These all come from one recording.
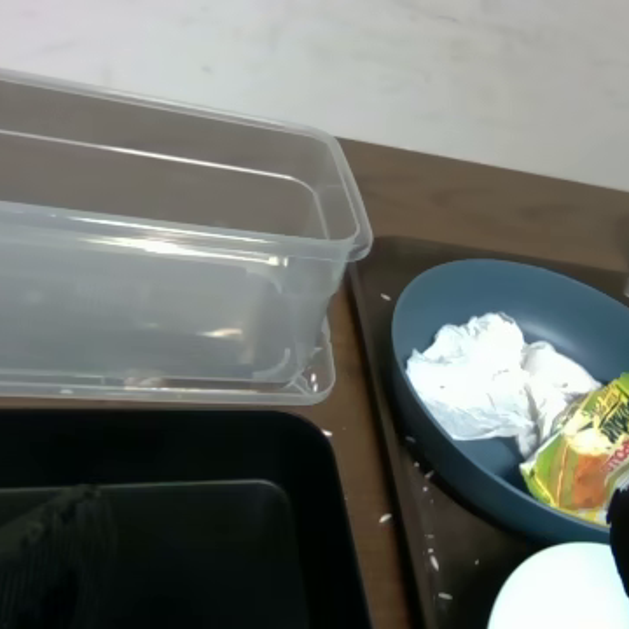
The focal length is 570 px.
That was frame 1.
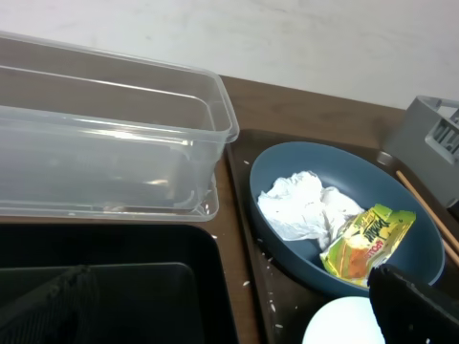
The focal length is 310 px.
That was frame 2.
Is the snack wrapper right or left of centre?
Right
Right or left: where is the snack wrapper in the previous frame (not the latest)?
Right
